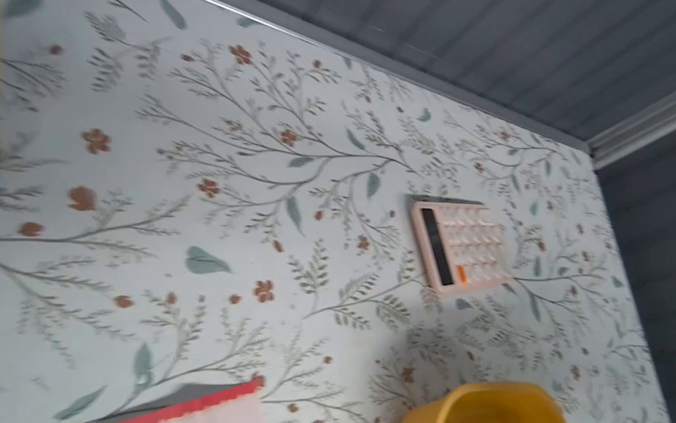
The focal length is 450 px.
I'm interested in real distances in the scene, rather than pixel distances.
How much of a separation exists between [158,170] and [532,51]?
47.6 cm

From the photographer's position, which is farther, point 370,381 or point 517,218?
point 517,218

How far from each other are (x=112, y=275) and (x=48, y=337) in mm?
46

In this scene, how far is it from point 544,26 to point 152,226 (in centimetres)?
48.4

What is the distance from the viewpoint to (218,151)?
13.96 inches

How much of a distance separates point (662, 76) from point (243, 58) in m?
0.61

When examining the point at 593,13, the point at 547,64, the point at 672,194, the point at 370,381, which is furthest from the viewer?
the point at 672,194

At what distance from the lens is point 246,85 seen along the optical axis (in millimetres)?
395

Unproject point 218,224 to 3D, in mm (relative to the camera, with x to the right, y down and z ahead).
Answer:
(-84, 11, 331)

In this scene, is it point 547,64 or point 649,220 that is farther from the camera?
point 649,220

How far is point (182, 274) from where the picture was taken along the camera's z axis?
30.4 centimetres

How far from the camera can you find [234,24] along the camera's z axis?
0.41 metres

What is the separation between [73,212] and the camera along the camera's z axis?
28.3cm

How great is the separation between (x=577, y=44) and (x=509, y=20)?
115 millimetres

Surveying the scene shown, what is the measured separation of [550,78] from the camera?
63.3 centimetres

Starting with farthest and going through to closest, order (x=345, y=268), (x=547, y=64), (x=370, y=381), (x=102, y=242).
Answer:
(x=547, y=64), (x=345, y=268), (x=370, y=381), (x=102, y=242)

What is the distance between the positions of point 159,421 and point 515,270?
15.75 inches

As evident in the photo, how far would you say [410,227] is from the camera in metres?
0.44

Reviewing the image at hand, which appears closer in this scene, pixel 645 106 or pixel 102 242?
pixel 102 242

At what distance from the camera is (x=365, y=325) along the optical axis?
367 millimetres

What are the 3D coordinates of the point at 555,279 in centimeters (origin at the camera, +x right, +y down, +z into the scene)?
(27.3, 8.1, 55.1)

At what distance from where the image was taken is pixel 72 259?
0.27m

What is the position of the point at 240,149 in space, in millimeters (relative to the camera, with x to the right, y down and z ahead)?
(-75, -43, 366)
